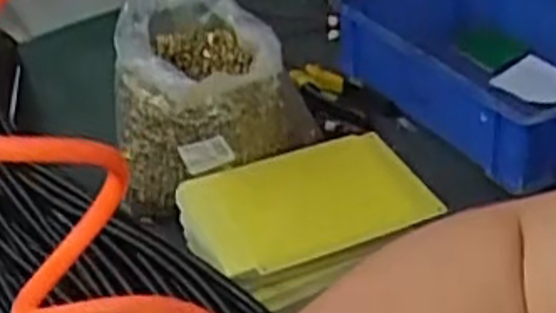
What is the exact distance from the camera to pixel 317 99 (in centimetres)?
90.2

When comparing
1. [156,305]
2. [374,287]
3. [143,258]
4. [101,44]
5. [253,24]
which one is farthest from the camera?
[101,44]

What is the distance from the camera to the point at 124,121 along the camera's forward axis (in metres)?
0.783

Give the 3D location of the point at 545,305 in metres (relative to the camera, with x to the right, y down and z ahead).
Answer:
(0.106, 0.059, 0.381)

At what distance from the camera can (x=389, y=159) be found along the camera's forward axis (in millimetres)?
778

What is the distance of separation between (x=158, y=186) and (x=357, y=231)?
16.7 centimetres

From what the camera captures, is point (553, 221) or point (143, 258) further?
point (143, 258)

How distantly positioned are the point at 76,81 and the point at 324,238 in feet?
0.908

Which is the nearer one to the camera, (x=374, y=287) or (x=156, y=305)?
(x=156, y=305)

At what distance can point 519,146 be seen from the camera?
796 mm

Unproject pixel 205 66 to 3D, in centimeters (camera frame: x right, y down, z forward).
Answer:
(-6.1, -7.6, 81.7)

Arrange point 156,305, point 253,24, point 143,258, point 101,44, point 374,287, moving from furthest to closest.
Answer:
point 101,44 > point 253,24 > point 143,258 > point 374,287 > point 156,305

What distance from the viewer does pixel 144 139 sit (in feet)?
2.516

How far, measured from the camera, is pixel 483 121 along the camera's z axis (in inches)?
32.67

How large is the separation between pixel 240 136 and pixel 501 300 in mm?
402

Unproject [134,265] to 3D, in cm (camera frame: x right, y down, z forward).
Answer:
(-10.2, 7.7, 69.1)

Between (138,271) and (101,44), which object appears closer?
(138,271)

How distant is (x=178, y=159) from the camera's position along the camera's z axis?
77.0cm

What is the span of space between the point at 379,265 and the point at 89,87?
0.565 metres

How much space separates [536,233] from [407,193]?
0.368 metres

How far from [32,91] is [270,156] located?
26.0cm

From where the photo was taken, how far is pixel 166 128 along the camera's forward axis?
75.2 cm

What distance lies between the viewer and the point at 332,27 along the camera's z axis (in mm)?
1017
